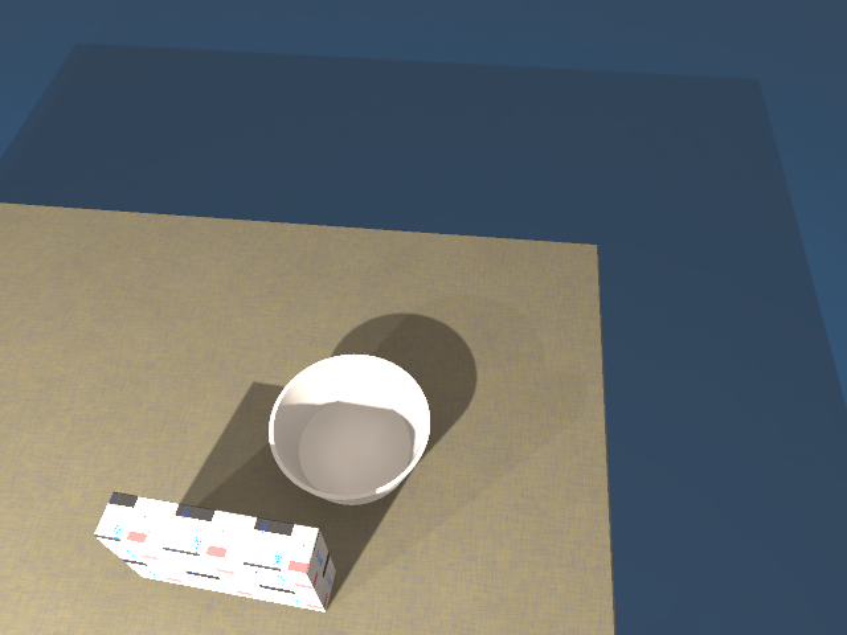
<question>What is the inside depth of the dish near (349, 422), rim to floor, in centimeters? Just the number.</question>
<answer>4.8</answer>
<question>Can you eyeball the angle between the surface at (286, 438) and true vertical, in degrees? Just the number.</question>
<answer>16</answer>
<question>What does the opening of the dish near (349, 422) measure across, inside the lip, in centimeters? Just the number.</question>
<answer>13.0</answer>
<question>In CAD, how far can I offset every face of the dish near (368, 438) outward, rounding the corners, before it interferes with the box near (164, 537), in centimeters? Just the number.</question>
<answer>4.0</answer>
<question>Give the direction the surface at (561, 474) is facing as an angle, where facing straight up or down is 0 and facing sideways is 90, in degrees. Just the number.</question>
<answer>0</answer>
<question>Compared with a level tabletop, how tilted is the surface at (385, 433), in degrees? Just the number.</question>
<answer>0</answer>
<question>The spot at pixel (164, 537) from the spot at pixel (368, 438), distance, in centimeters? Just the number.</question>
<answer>20.4</answer>
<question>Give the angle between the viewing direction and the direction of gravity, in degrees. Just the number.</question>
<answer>35</answer>
